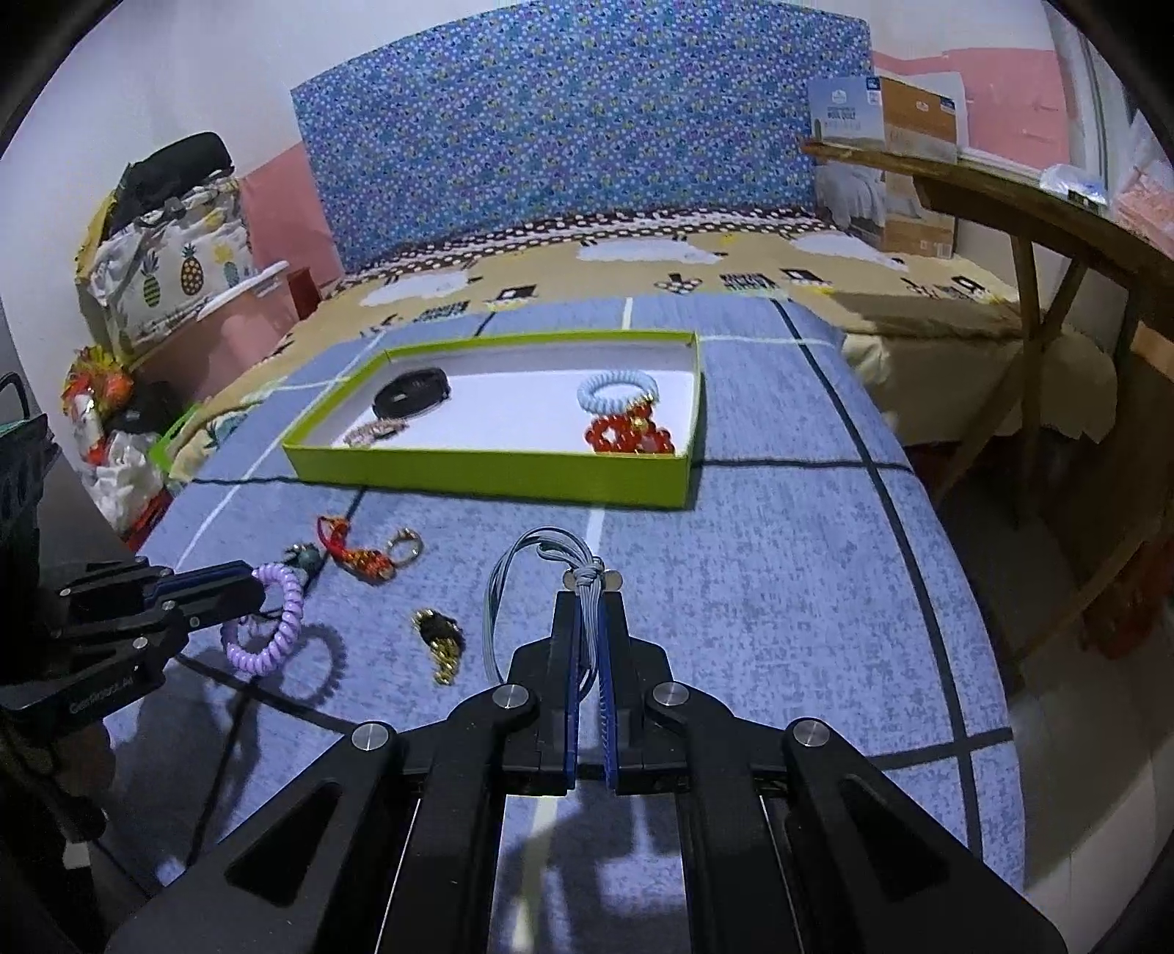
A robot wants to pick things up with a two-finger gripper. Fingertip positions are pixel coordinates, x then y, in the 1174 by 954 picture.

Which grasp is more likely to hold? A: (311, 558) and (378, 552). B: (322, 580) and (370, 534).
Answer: B

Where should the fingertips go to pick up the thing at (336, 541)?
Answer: [[322, 573], [362, 536]]

